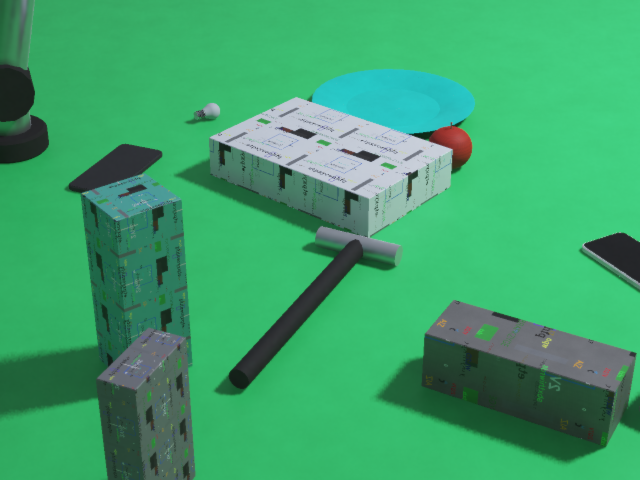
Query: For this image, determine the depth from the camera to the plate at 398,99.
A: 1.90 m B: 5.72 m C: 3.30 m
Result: A
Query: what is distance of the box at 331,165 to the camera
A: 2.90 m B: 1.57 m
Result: B
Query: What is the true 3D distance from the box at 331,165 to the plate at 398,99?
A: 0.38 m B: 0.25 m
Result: A
